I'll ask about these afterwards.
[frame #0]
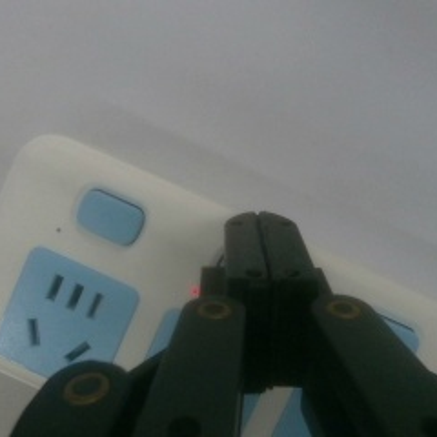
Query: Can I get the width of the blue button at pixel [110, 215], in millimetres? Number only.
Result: 12
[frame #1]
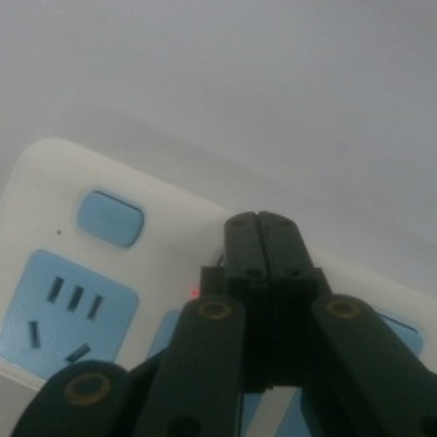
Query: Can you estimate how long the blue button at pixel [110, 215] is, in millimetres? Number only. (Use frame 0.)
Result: 19
